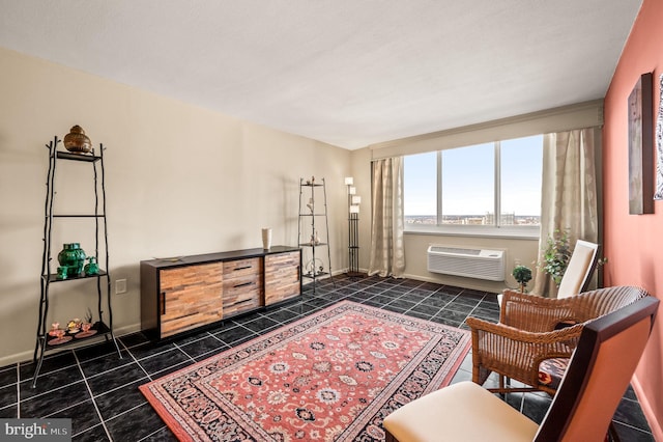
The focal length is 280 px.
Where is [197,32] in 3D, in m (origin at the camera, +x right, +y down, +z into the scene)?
(-0.98, -1.37, 2.05)

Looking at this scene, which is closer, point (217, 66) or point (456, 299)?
point (217, 66)

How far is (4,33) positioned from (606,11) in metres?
4.21

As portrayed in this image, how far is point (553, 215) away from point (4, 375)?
5.62 m

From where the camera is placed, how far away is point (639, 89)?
5.63 feet

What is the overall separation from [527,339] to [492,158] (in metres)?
3.60

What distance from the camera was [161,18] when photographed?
190 centimetres

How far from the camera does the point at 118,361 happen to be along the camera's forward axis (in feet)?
7.62

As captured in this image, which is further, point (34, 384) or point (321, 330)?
point (321, 330)

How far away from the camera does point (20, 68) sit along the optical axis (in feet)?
7.53

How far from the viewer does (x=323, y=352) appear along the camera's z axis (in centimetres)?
245

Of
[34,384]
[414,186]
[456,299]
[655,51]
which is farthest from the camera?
[414,186]

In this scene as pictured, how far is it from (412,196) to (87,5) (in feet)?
15.3

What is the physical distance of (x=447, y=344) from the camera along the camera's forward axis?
256 cm

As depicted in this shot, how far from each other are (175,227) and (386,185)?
3.54 meters

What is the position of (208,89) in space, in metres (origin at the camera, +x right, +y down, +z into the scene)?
(-1.30, -1.38, 2.97)

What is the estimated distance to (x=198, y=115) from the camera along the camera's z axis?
3.41 meters

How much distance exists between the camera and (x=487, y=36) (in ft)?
7.01

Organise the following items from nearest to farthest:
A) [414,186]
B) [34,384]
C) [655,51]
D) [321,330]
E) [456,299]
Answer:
[655,51] → [34,384] → [321,330] → [456,299] → [414,186]

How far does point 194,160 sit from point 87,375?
2.28m

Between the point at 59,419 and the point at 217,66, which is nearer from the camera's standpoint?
the point at 59,419

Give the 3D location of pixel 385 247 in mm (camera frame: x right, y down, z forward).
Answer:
(1014, 492, 5250)

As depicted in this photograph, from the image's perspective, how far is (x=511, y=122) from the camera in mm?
3965
